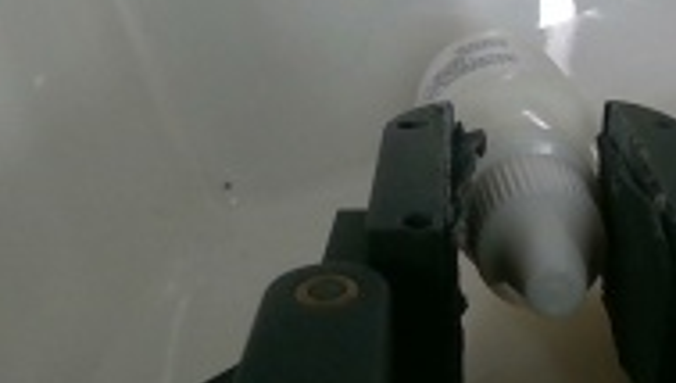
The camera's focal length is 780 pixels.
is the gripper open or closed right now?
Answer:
partly open, with the jaws around something
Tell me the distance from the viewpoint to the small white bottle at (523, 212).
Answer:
0.092 m
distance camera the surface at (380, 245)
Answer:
0.079 m
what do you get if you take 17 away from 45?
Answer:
45 minus 17 is 28.
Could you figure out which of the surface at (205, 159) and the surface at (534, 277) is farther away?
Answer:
the surface at (205, 159)
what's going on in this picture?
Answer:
a dark robot gripper has its jaws around a small whitish bottle with a ridged, cone-shaped cap, against a plain pale surface.
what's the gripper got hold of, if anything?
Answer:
a small whitish dropper-style bottle
